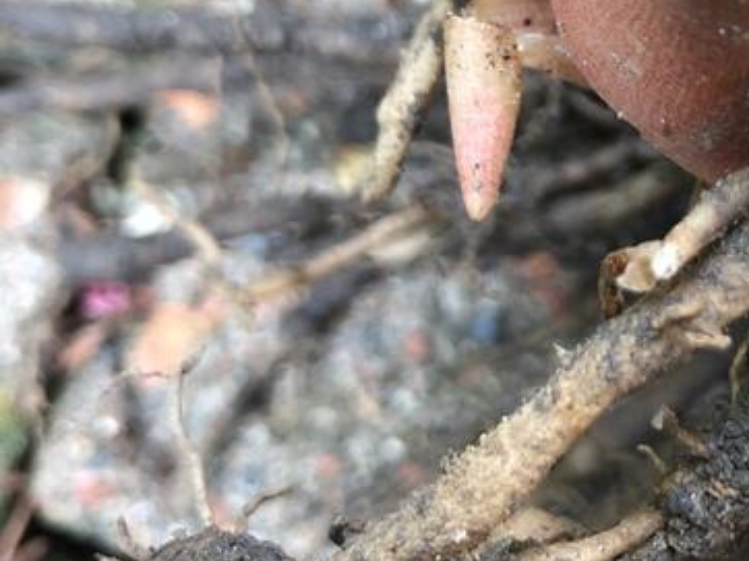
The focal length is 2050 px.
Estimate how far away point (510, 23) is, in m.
0.113
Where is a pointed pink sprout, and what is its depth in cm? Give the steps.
Pixel: (481, 106)
Edge pixels: (481, 19), (483, 218)
Size in pixels = sqrt((483 - 481)**2 + (218 - 19)**2) = 199 px
Physical size ~ 1.1 cm
Distance = focal length * physical size / size in pixels = 2050 * 1.1 / 199 = 11.3 cm
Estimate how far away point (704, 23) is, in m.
0.094
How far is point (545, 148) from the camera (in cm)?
13.4
